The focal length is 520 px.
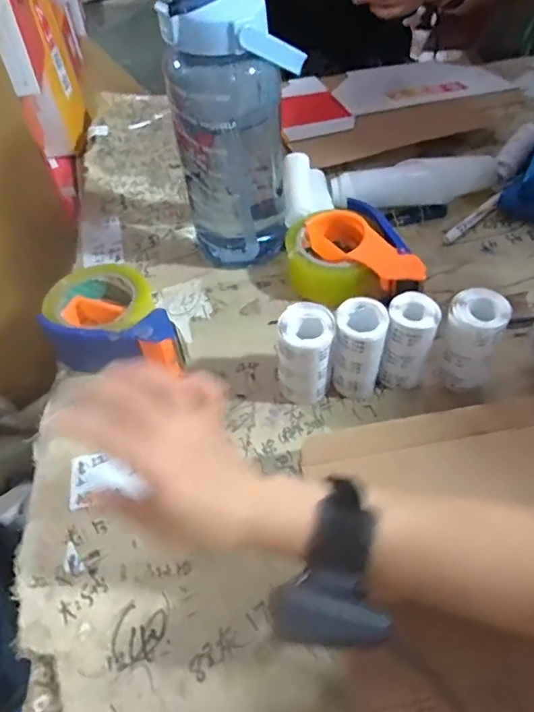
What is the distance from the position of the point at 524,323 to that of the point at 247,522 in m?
0.392

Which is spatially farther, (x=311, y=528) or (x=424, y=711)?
(x=424, y=711)

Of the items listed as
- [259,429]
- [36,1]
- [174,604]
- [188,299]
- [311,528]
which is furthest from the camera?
[36,1]

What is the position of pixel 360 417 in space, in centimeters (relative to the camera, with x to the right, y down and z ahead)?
(8.9, 5.9, 49.5)

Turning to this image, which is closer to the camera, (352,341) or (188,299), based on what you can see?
(352,341)

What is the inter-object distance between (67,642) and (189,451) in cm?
19.3

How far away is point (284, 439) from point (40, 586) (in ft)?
0.765

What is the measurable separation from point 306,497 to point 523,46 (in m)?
1.539

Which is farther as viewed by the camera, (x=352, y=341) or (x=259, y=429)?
(x=259, y=429)

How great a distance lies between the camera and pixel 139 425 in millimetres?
317

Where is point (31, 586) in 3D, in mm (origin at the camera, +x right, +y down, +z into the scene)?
(-186, 181, 410)

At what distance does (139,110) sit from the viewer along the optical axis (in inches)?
36.74

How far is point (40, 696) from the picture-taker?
0.373m

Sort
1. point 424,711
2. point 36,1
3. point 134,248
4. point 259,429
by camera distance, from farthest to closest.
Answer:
1. point 36,1
2. point 134,248
3. point 259,429
4. point 424,711

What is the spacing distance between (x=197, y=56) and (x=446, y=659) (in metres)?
0.503

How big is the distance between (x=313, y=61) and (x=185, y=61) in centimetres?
87.9

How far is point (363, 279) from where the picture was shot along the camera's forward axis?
1.791ft

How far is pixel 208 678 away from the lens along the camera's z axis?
1.225 feet

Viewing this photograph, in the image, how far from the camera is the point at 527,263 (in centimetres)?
61.0

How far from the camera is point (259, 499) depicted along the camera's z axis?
322 mm

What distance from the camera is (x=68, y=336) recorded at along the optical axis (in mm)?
503

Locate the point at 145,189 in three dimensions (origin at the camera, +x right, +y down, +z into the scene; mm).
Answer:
(-175, -240, 751)

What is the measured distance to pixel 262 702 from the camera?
36.3 cm
